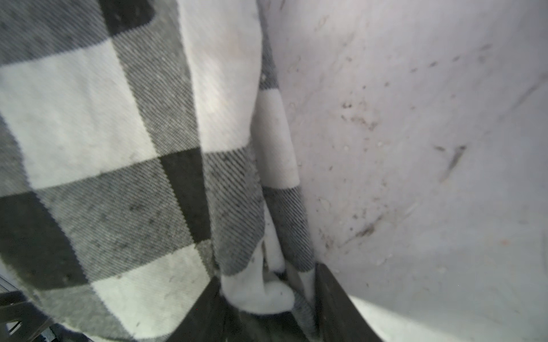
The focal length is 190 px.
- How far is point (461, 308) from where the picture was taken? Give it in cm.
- About 7.6 cm
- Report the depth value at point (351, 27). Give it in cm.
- About 6.5 cm
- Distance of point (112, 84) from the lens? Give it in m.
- About 0.069 m
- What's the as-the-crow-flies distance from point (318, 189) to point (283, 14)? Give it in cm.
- About 6.6 cm
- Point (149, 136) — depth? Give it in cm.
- About 7.4 cm
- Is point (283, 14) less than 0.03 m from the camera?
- No
